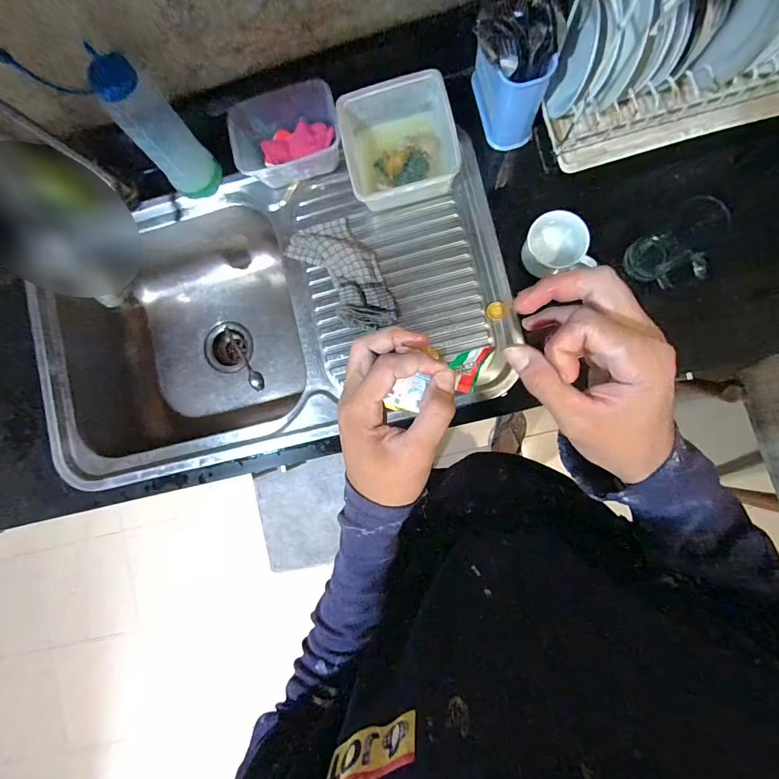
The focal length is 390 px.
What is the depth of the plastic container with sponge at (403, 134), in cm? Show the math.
Edge pixels: (386, 81), (417, 202)
Physical span ≈ 20.5 cm
Span in the image = sqrt((417 - 386)^2 + (202 - 81)^2) = 125 px
Distance = focal length * physical span / span in the image = 390 * 20.5 / 125 = 64.0 cm
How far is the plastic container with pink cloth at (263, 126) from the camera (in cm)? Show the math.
Edge pixels: (231, 153), (336, 121)
Physical span ≈ 18.5 cm
Span in the image = sqrt((336 - 231)^2 + (153 - 121)^2) = 110 px
Distance = focal length * physical span / span in the image = 390 * 18.5 / 110 = 65.6 cm
